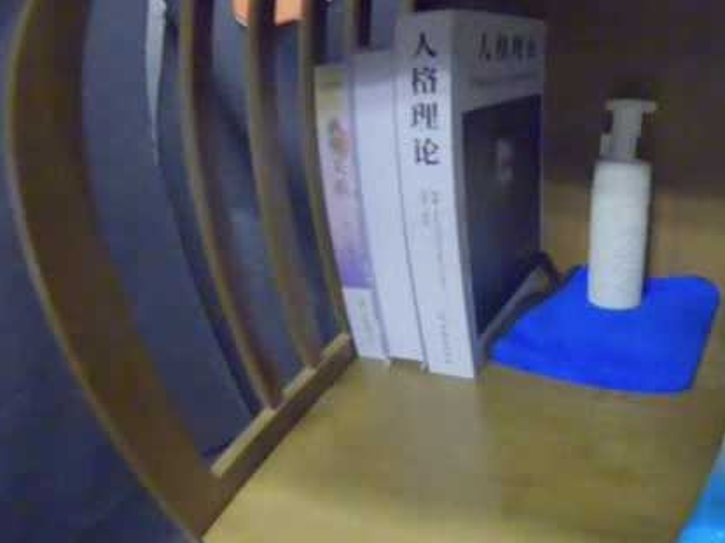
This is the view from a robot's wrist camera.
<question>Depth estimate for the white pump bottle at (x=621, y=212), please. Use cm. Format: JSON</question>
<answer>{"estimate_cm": 33.5}</answer>
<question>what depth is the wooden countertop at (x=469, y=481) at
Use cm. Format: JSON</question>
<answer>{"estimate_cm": 26.2}</answer>
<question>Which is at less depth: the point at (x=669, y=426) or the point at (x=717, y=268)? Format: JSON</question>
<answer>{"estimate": "point at (x=669, y=426)"}</answer>
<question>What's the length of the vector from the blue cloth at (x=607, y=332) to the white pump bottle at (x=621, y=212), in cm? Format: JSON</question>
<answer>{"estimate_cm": 9.4}</answer>
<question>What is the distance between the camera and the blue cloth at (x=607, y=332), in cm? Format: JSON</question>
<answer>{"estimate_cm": 34.5}</answer>
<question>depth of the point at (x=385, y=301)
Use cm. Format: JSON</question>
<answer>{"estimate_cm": 35.9}</answer>
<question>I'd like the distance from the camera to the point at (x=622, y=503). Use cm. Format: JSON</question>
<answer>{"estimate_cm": 22.2}</answer>
